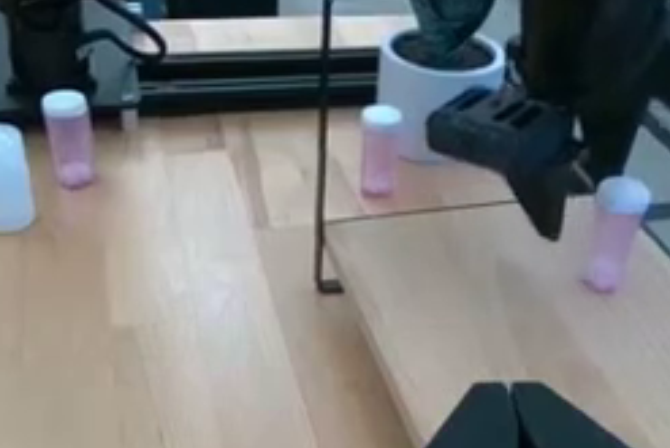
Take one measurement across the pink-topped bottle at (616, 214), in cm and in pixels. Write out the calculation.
Real size ≈ 6.7 cm
Endpoints: (591, 286), (631, 176)
Size in the image = √((631 − 591)² + (286 − 176)²) = 117 px
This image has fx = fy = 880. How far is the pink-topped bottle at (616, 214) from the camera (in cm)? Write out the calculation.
Depth = focal length × real size ÷ size in the image = 880 × 6.7 ÷ 117 = 50.4 cm
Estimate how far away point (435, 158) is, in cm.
68.5
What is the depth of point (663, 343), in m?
0.468
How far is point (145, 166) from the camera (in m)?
0.641
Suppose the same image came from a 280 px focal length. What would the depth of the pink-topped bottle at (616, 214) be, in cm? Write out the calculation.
Depth = focal length × real size ÷ size in the image = 280 × 6.7 ÷ 117 = 16.0 cm
